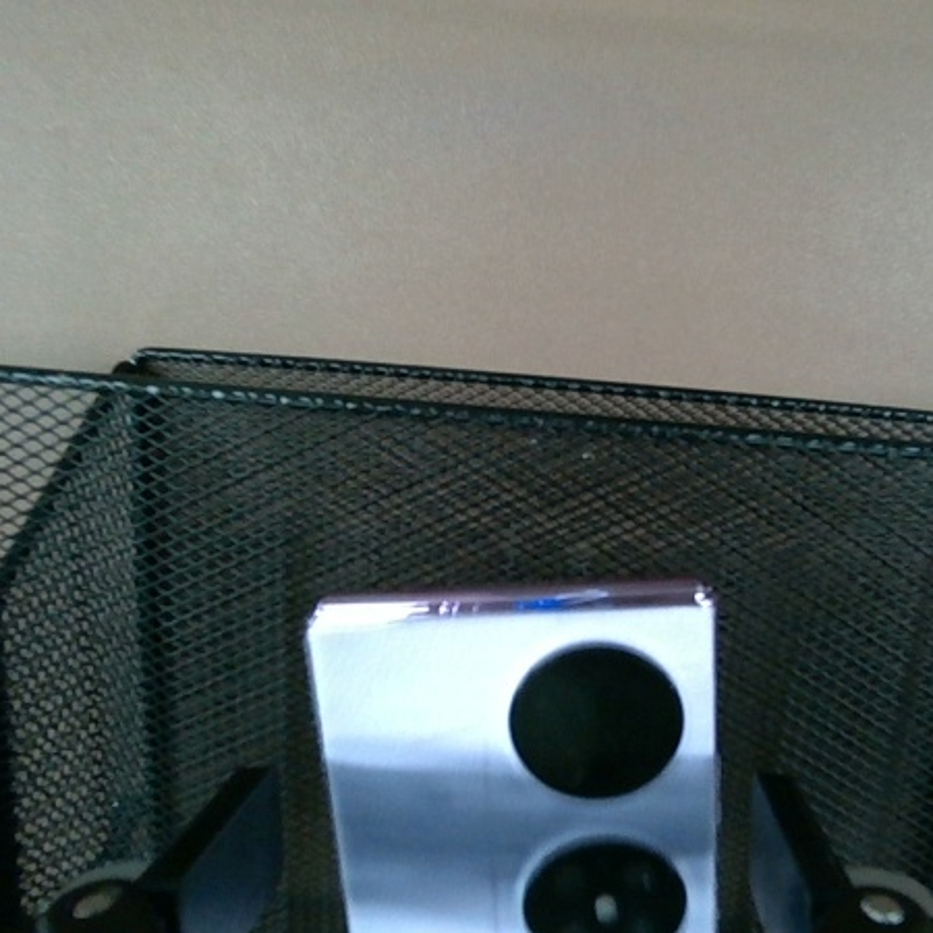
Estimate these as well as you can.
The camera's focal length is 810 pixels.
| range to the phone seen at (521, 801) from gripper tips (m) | 0.029 |
